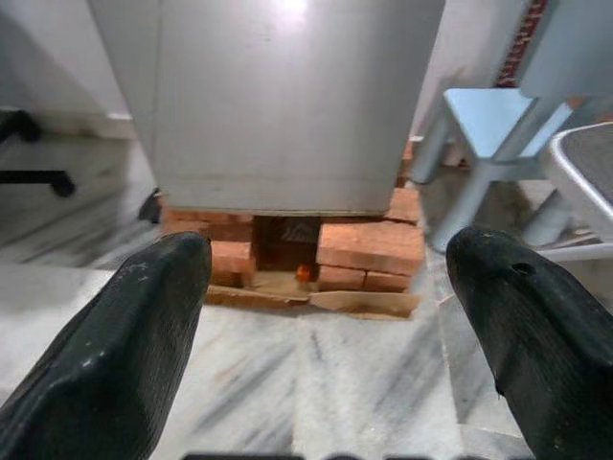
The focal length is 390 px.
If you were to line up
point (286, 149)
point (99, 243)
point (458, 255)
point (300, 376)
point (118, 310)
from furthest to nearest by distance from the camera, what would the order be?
1. point (99, 243)
2. point (300, 376)
3. point (286, 149)
4. point (458, 255)
5. point (118, 310)

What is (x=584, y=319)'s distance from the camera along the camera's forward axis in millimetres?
61

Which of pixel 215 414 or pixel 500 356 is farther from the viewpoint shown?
pixel 215 414

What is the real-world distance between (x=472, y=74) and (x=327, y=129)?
0.59m

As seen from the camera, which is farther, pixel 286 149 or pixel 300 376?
pixel 300 376

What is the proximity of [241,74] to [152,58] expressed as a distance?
121 mm

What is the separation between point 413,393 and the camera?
30.43 inches

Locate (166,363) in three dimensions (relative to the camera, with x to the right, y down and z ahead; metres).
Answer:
(-0.027, 0.025, 0.073)

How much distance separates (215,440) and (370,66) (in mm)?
688

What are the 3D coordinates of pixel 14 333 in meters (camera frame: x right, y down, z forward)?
(-0.631, 0.221, 0.839)

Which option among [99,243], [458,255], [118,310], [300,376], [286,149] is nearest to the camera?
[118,310]

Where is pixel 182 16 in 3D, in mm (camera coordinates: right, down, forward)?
(-159, -267, 489)

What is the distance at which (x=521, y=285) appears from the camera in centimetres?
7.1

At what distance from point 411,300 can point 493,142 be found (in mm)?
376

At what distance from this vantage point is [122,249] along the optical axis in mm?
976

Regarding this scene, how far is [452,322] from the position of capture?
868 mm

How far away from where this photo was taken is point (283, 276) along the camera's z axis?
91.7cm

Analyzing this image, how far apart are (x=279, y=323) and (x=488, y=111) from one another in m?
0.67

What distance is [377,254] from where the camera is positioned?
760mm

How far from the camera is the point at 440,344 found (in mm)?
835

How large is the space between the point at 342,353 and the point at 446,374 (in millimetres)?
215

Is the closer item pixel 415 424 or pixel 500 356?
pixel 500 356

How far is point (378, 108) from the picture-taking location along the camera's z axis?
593mm
